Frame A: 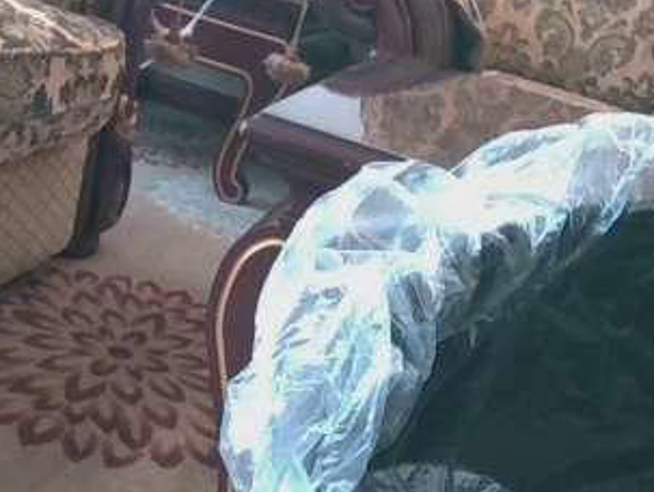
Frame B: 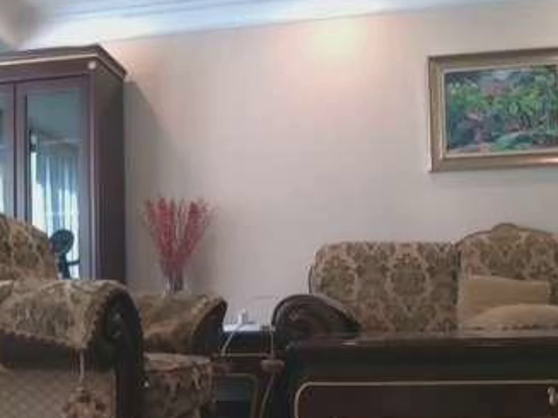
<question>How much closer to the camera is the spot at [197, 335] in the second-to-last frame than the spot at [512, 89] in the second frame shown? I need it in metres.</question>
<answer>2.43 m</answer>
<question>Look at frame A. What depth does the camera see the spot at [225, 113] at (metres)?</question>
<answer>approx. 2.85 m</answer>
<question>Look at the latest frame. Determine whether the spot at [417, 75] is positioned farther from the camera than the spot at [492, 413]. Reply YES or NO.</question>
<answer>YES</answer>
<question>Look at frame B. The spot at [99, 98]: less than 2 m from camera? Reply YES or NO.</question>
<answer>NO</answer>
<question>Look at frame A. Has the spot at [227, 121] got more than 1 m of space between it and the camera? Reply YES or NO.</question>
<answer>YES</answer>
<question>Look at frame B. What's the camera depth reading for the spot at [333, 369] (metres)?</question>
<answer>approx. 1.64 m</answer>
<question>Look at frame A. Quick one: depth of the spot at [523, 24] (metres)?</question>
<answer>approx. 2.35 m</answer>
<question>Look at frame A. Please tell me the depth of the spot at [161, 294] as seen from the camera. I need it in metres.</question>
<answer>approx. 1.53 m</answer>
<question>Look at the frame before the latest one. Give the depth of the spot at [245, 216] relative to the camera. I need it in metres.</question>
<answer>approx. 2.08 m</answer>
